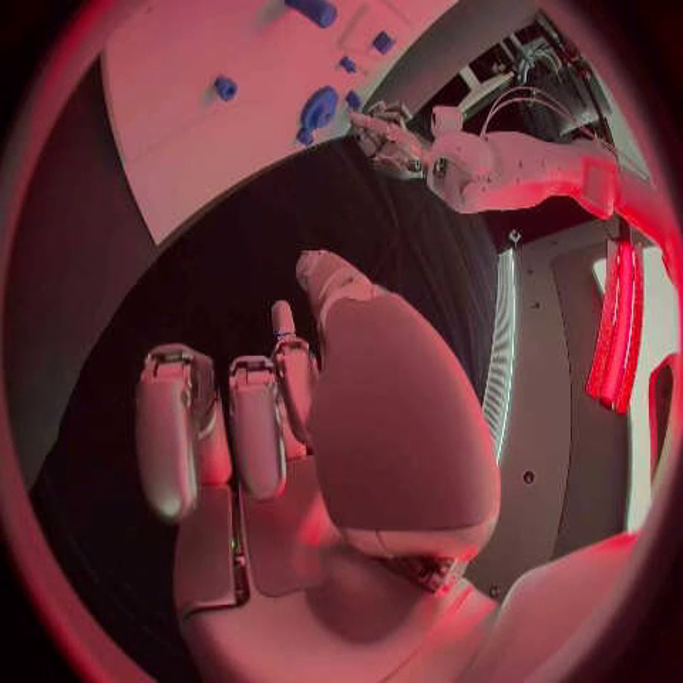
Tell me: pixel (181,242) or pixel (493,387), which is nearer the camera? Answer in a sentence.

Comparing pixel (181,242) with pixel (493,387), the nearer to the camera is pixel (181,242).

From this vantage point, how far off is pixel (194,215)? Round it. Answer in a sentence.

By my estimate, pixel (194,215) is 0.18 m from the camera.

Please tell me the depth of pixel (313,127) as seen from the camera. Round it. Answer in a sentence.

Pixel (313,127) appears at a camera distance of 0.20 m.

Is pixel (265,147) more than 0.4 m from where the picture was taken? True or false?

false

